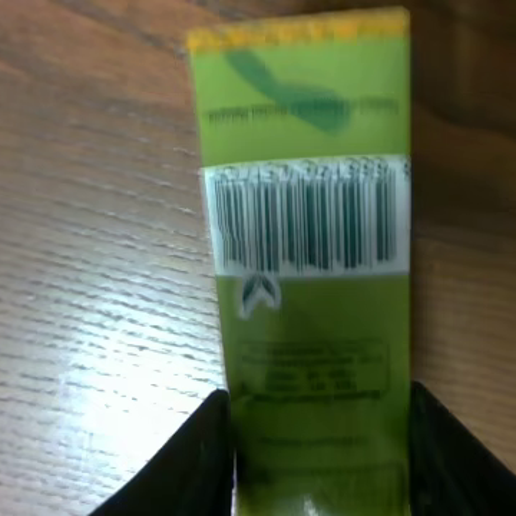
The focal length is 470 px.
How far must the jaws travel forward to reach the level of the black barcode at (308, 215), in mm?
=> Roughly 6 mm.
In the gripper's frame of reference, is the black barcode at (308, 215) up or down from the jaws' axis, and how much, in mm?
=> Up by 44 mm.
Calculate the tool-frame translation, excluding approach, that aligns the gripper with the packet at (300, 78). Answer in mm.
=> Left by 1 mm, up by 66 mm.
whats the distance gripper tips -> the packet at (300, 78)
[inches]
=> Roughly 2.6 in.
